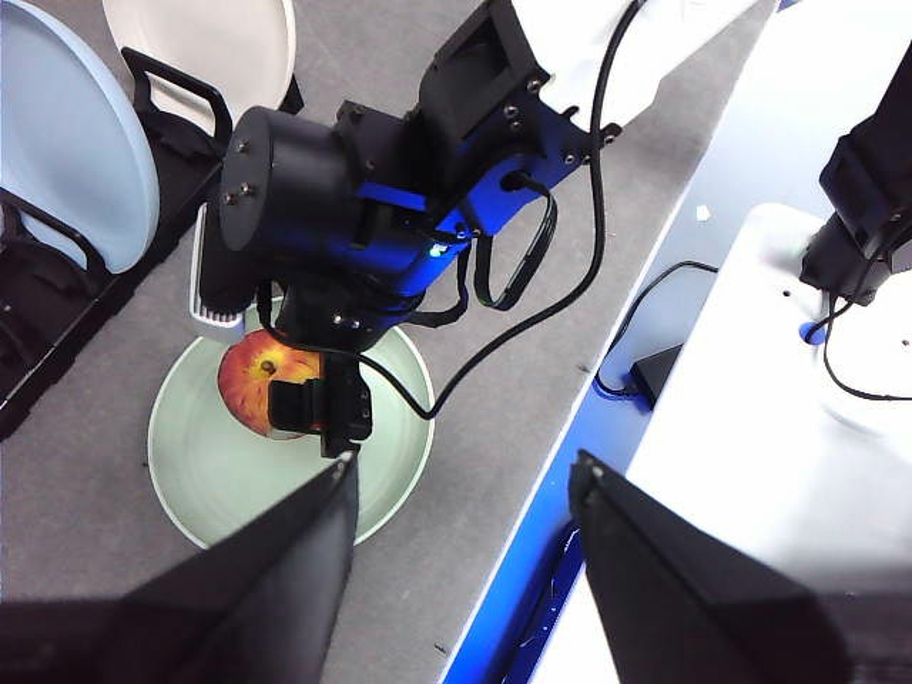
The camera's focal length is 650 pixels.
<question>Which half of the photo should I crop off to remove the apple at pixel (258, 362), right or left?</question>
<answer>left</answer>
<question>Would a small move of the gripper to the camera's left take it farther from the apple at pixel (258, 362)?</question>
<answer>no</answer>
